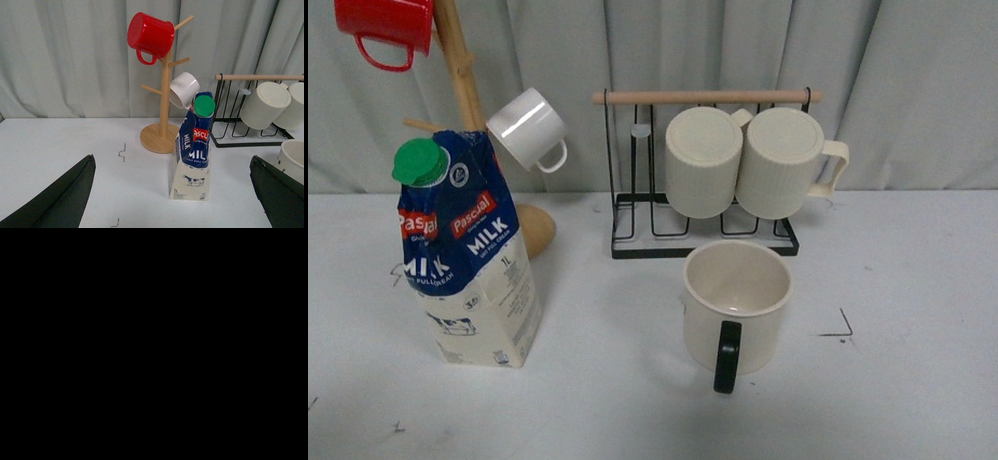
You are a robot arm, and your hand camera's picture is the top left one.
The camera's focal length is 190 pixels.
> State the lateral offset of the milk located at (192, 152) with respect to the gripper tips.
Right by 5.2 centimetres.
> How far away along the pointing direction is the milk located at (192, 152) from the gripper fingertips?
14.1 centimetres.
